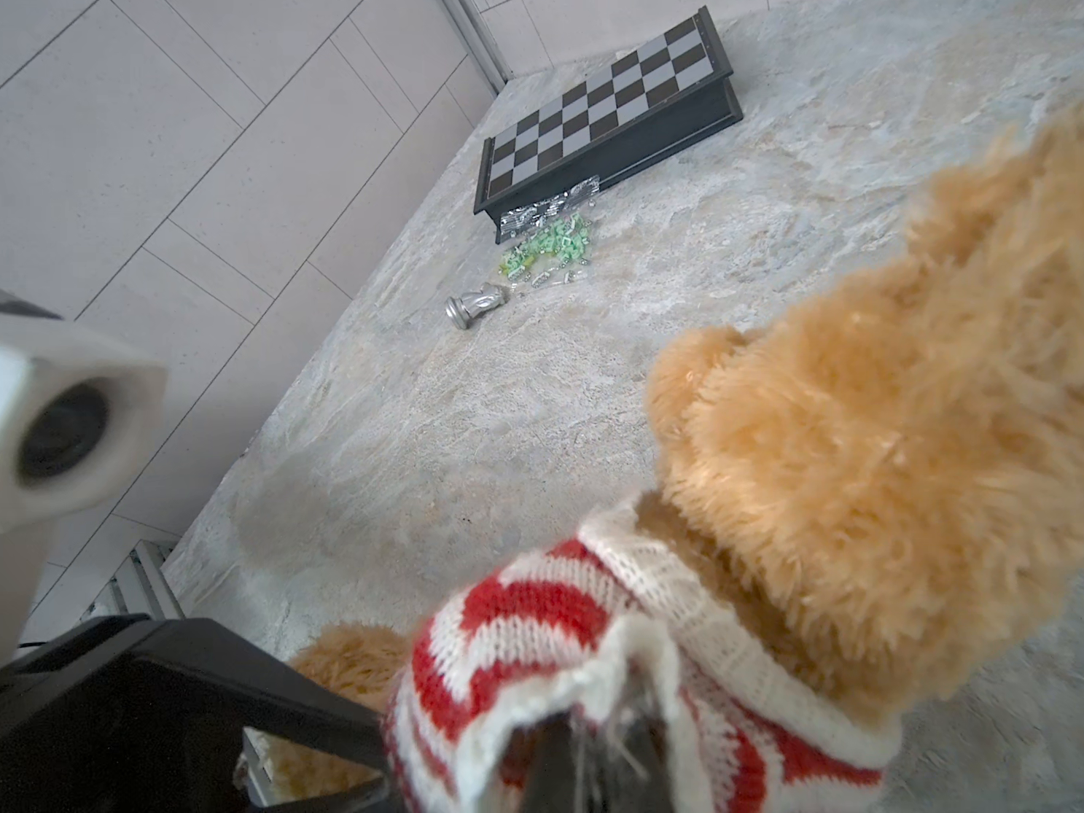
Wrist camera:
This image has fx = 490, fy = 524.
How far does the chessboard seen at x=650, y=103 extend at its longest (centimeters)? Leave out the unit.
24.8
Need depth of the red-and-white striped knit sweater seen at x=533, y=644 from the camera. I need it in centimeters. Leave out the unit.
8.3
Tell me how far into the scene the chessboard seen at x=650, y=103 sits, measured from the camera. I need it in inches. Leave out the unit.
16.4
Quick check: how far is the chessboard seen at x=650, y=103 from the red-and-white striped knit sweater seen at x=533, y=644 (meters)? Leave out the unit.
0.440
